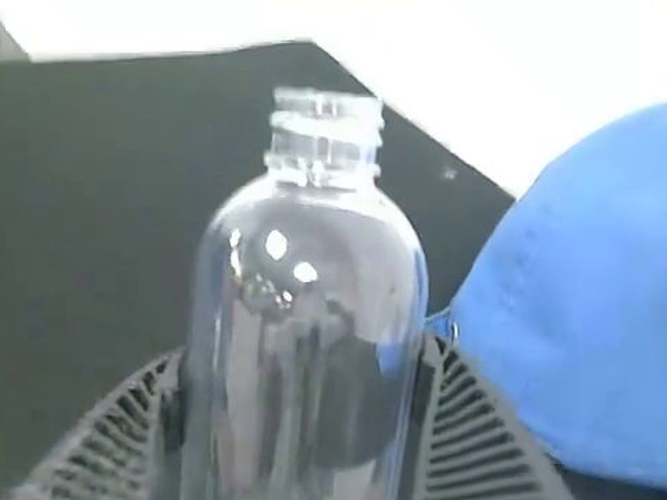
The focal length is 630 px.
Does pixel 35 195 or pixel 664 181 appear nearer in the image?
pixel 664 181

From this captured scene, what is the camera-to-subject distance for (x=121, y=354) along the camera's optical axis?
228 millimetres

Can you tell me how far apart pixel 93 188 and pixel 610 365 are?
23.6 centimetres

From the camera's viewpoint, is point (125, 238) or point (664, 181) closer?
point (664, 181)

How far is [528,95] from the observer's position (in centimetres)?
40.2

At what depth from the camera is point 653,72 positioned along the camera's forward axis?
35.1 cm

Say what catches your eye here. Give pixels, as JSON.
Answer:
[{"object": "open-necked clear bottle", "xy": [303, 357]}]

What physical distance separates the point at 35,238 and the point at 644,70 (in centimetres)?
32.0

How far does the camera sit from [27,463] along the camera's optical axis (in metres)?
0.183

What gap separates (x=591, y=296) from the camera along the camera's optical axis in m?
0.219

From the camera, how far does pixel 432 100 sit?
45.4 cm

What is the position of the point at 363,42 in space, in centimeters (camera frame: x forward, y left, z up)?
(48.8, -2.2, 15.7)

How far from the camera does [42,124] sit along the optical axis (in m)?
0.334

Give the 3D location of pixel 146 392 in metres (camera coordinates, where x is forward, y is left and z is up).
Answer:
(0.129, 0.039, -0.030)

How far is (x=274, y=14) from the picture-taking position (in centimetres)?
54.8

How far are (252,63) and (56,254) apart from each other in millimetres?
260

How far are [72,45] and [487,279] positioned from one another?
76.5 centimetres

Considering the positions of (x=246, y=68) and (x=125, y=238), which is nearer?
(x=125, y=238)
